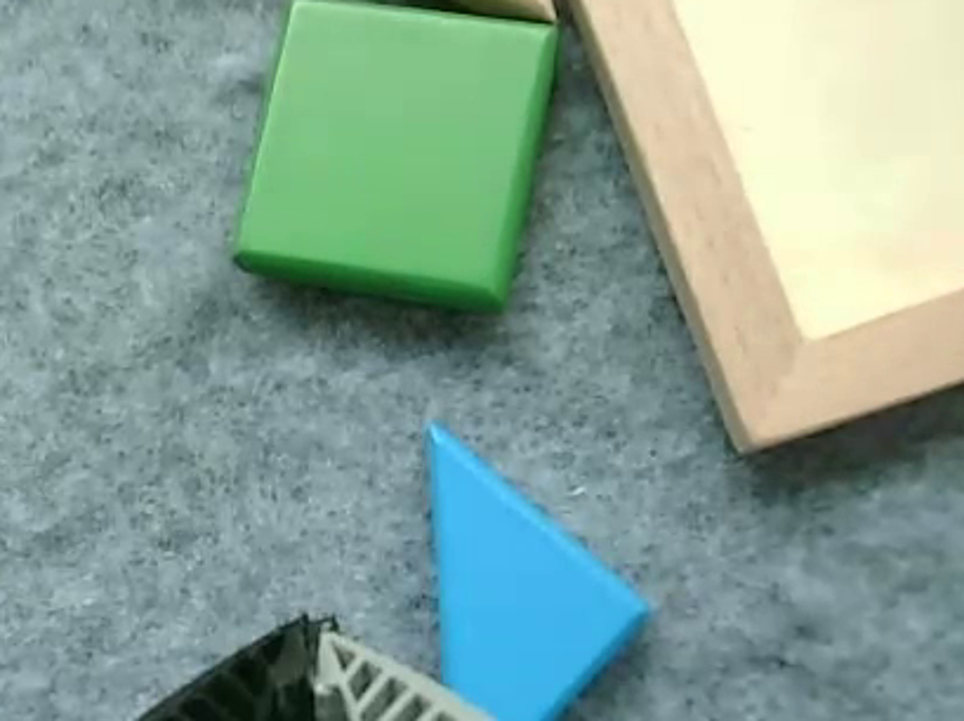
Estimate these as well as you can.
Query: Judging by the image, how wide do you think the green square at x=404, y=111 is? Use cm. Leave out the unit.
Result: 3.4
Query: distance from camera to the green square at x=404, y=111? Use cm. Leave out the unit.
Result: 13.3
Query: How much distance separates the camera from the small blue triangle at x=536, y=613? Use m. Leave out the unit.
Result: 0.125
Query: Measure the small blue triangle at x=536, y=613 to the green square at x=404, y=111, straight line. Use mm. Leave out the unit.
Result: 64
